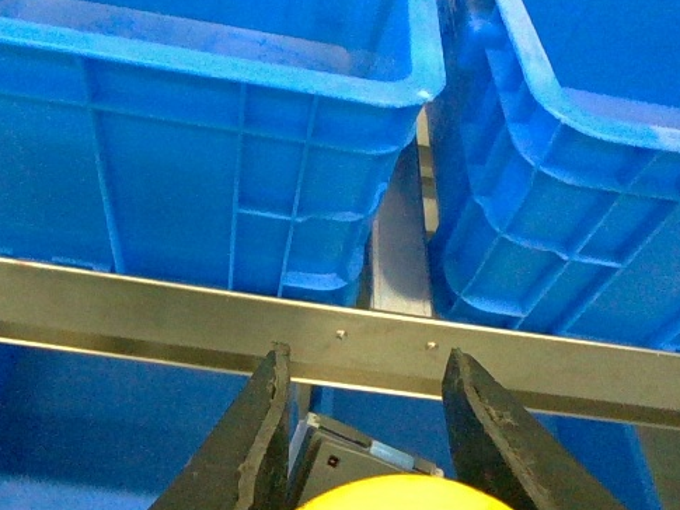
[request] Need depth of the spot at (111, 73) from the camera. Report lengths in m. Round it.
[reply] 0.22
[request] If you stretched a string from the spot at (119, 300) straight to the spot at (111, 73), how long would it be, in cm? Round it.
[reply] 15
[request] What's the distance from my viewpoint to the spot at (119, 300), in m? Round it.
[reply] 0.32
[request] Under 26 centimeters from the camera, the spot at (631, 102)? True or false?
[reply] False
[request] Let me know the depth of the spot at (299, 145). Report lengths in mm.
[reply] 244
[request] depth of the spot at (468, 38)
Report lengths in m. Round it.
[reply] 0.32
